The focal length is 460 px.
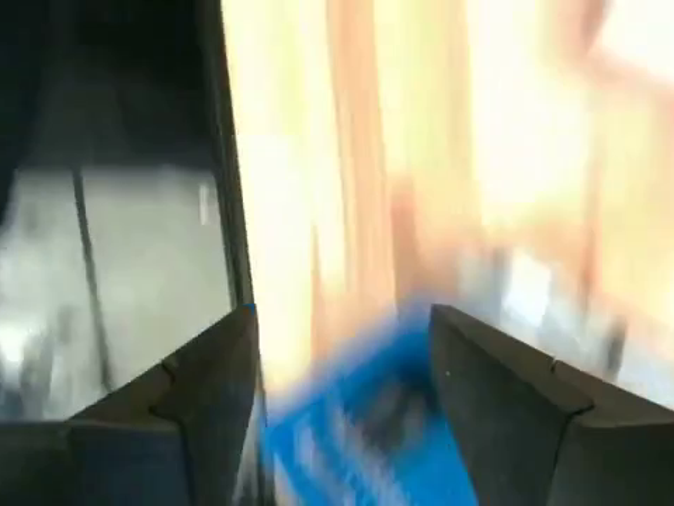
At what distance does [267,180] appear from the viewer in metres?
0.270

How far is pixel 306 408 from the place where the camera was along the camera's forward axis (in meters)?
0.226

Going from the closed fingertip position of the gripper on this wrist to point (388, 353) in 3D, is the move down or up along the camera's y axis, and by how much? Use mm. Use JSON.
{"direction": "down", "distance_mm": 31}

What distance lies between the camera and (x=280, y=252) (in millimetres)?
273

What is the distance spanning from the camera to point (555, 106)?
7.38 inches

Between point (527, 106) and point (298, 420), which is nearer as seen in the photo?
point (527, 106)

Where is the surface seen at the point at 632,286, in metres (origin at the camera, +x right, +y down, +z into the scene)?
(0.114, 0.013, 0.184)

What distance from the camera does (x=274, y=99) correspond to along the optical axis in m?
0.259

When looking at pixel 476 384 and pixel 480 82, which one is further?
pixel 480 82

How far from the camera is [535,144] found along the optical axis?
194 millimetres

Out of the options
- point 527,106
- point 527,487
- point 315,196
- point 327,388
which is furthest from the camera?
point 315,196

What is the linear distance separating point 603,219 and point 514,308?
0.166ft

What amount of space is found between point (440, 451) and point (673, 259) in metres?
0.133

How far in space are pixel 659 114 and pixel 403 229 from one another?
4.29 inches

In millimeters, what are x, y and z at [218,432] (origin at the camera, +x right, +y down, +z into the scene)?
(-19, 29, 72)

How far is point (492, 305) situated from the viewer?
21.3cm

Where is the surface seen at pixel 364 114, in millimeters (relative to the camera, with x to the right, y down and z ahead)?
(13, -70, 231)

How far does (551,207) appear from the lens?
7.65 inches

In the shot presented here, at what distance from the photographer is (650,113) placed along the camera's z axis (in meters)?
0.172

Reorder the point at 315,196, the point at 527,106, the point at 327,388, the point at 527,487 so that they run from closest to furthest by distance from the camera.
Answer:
1. the point at 527,487
2. the point at 527,106
3. the point at 327,388
4. the point at 315,196

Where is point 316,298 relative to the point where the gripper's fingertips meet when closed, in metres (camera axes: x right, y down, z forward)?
(-0.016, 0.008, 0.155)

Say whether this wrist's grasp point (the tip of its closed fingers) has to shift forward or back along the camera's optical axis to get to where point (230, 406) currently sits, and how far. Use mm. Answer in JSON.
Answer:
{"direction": "back", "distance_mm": 30}

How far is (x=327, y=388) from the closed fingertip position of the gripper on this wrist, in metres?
0.126

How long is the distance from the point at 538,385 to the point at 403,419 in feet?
0.559

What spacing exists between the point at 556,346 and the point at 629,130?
0.297ft

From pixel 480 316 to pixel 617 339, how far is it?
53mm
